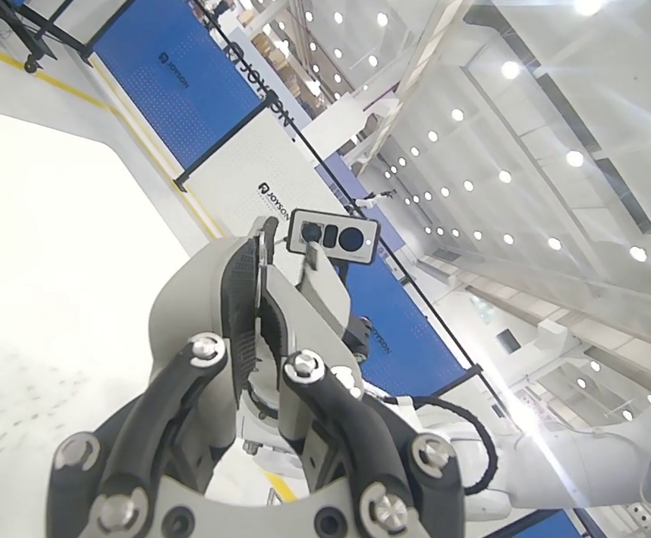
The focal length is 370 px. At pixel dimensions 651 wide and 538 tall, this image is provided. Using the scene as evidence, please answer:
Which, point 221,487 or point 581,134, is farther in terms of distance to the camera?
point 581,134

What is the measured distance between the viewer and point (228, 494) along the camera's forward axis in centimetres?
41.7

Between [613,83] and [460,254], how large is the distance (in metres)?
3.987

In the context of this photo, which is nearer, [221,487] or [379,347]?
[221,487]

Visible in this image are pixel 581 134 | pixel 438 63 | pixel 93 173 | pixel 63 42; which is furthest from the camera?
pixel 438 63

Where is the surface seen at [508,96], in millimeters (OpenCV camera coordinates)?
(2621, -2482, 5614)

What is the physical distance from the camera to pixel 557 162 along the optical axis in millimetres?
5598

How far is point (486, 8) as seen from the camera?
5234 millimetres

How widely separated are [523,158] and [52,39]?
244.99 inches

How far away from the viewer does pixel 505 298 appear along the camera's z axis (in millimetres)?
7215

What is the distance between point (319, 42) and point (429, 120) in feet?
8.340

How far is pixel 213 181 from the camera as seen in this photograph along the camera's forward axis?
3.296 meters

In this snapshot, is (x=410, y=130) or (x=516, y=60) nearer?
(x=516, y=60)

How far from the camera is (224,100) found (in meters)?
3.124

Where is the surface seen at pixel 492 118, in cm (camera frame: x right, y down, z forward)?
(255.2, -232.4, 602.0)

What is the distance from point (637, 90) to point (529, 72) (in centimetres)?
137.2

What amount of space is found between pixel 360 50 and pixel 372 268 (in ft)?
16.818

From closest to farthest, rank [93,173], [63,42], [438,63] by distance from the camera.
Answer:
[93,173] → [63,42] → [438,63]

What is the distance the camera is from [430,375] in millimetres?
3622

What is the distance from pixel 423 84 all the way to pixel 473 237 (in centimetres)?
310.9

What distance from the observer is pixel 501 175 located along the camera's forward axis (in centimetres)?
649.6

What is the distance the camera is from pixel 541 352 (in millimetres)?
6549

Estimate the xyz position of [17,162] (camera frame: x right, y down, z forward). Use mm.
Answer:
(-379, -133, 384)
